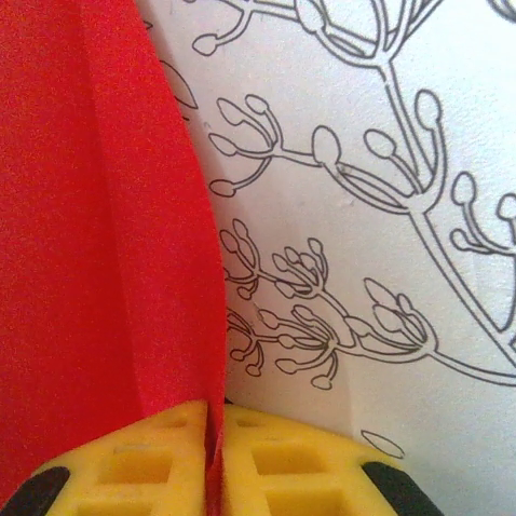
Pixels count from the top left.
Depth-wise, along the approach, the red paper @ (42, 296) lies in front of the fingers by 0.013 m.
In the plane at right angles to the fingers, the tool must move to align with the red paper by 0.039 m to the left and 0.024 m up.
